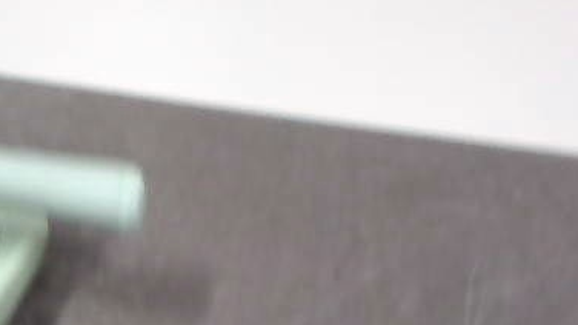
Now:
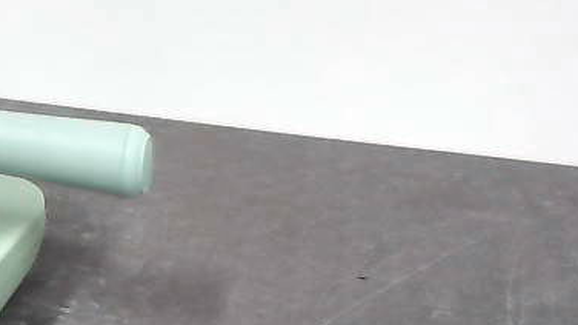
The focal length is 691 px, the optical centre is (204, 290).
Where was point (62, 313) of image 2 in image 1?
[63, 312]
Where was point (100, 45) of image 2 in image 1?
[95, 28]
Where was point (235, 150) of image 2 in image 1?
[225, 135]
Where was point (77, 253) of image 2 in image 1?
[77, 251]
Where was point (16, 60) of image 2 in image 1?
[13, 41]
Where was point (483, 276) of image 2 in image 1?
[448, 270]
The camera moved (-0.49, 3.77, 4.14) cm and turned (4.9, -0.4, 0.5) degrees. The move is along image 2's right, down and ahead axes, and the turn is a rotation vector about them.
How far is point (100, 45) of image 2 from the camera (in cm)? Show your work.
Match in image 1: (95, 28)
Lens distortion: small
Corrected for the turn = (95, 28) rotated by (-4.9, 0.4, -0.5) degrees = (101, 95)
Shift in y = 95 - 45 = 50 px
Pixels from centre = 95 - 290 = -195 px
Depth = (focal length * move down - pixels from centre * move ahead) / shift = (691 * 3.77 - (-195) * 4.14) / 50 = (2605.07 - (-807.3)) / 50 = 3412.37 / 50 = 68.2 cm
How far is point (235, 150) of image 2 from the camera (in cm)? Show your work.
Match in image 1: (225, 135)
Lens distortion: small
Corrected for the turn = (225, 135) rotated by (-4.9, 0.4, -0.5) degrees = (228, 196)
Shift in y = 196 - 150 = 46 px
Pixels from centre = 196 - 290 = -94 px
Depth = (focal length * move down - pixels from centre * move ahead) / shift = (691 * 3.77 - (-94) * 4.14) / 46 = (2605.07 - (-389.16)) / 46 = 2994.23 / 46 = 65.1 cm
